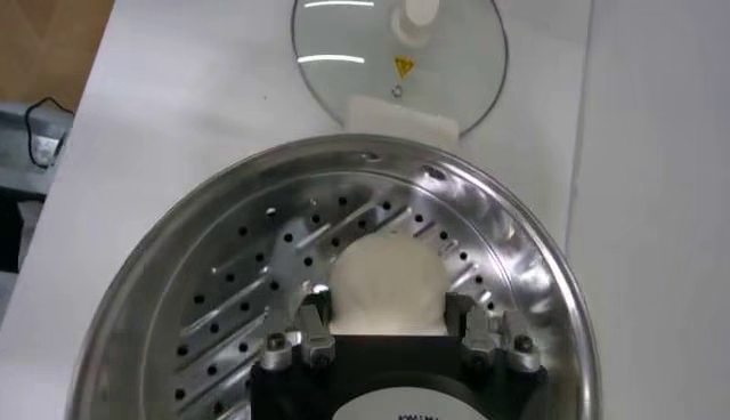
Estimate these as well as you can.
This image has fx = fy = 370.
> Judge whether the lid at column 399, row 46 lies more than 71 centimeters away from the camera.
no
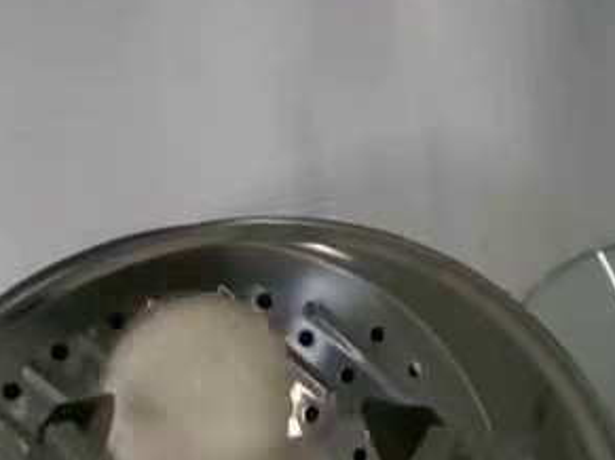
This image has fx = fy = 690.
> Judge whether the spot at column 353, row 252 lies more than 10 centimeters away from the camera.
yes
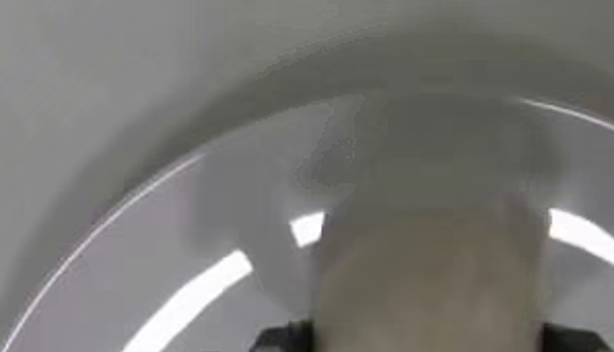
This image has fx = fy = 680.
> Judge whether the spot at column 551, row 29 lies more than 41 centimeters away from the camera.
no
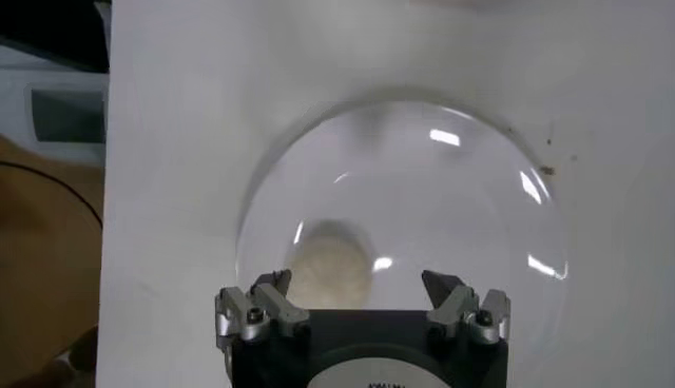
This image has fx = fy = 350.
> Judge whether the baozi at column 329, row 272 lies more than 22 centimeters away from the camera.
yes
